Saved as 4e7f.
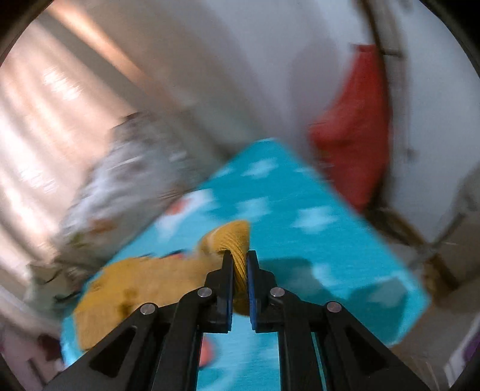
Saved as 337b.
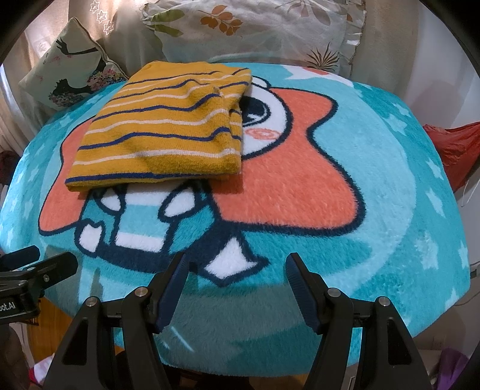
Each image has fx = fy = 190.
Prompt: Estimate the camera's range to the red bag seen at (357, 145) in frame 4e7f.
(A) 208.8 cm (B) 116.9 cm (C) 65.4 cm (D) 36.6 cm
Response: D

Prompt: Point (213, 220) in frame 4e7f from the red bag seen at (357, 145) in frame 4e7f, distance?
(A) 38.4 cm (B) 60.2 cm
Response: A

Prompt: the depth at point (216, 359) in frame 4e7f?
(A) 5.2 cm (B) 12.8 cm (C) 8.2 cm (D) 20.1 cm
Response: D

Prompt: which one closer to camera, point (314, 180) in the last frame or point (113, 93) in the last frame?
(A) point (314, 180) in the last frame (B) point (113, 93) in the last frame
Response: A

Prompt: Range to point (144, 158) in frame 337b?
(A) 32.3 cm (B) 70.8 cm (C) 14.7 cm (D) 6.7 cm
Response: C

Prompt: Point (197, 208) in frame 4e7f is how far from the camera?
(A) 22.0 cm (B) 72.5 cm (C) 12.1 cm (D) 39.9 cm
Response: D

